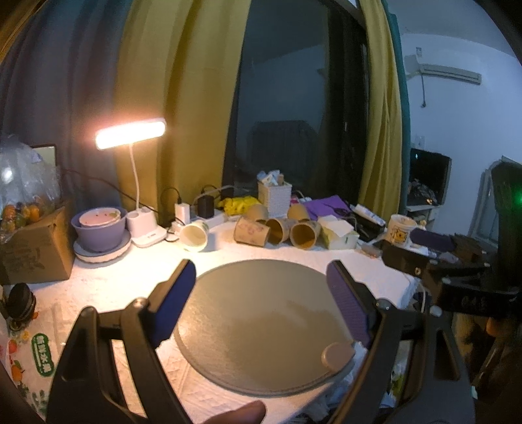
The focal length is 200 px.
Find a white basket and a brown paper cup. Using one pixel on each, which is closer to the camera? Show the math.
White basket: at (274, 198), depth ≈ 69.0 cm
Brown paper cup: at (253, 233), depth ≈ 50.3 cm
Comparison: 50.3 < 69.0
Closer to the camera: brown paper cup
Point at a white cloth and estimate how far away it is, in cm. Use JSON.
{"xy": [107, 287], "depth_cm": 28.8}
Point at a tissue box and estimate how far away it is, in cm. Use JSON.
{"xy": [338, 233], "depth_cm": 49.6}
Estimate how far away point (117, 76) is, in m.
0.313
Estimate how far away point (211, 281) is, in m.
0.372
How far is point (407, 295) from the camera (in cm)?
32.7
